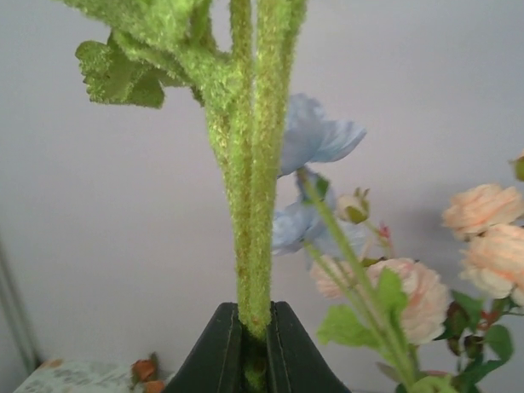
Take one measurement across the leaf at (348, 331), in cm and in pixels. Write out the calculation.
Physical span ≈ 2.8 cm
Endpoints: (347, 345), (351, 309)
Apparent span = √((351 − 347)² + (345 − 309)²) = 36 px
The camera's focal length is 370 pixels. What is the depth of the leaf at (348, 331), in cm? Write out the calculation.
Distance = focal length × physical span ÷ apparent span = 370 × 2.8 ÷ 36 = 28.8 cm
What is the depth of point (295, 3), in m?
0.062
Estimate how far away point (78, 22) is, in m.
0.566
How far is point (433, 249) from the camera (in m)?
0.560
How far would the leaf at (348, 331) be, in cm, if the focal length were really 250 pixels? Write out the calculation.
Distance = focal length × physical span ÷ apparent span = 250 × 2.8 ÷ 36 = 19.4 cm
